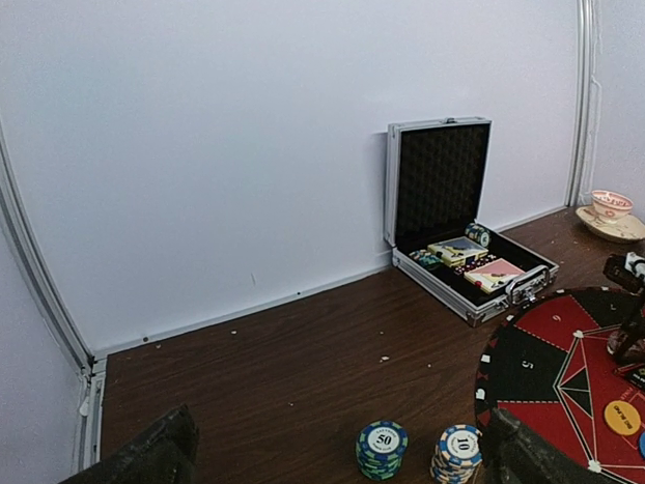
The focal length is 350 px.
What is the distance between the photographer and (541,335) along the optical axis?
15.43 inches

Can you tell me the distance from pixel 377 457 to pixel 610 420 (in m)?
0.265

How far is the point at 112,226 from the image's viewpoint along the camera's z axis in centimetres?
41.9

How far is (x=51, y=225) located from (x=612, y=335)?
0.792 metres

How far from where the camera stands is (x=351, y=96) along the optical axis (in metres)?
0.488

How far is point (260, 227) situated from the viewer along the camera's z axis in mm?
510

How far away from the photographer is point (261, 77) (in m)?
0.430

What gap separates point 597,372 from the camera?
31.3cm

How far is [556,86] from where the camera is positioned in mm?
656

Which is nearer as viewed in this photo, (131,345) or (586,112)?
(131,345)

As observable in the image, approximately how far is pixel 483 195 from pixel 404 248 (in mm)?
238

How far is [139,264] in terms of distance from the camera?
1.489 feet

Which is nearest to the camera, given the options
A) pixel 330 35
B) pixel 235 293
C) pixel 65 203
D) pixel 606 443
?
pixel 606 443

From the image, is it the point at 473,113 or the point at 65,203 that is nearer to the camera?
the point at 65,203

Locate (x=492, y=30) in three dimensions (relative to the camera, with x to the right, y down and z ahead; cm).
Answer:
(32.1, -41.1, 53.4)

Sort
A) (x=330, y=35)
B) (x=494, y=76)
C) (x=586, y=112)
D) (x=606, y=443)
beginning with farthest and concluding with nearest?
(x=586, y=112) > (x=494, y=76) > (x=330, y=35) > (x=606, y=443)

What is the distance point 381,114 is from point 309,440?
461 millimetres

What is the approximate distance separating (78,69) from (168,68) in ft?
0.397

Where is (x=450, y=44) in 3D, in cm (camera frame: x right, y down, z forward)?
(22.0, -34.8, 51.5)

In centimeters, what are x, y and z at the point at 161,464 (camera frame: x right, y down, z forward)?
(-4.3, 5.8, 7.2)

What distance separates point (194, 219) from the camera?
0.465 meters

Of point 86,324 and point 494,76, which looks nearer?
point 86,324

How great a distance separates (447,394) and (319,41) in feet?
1.581
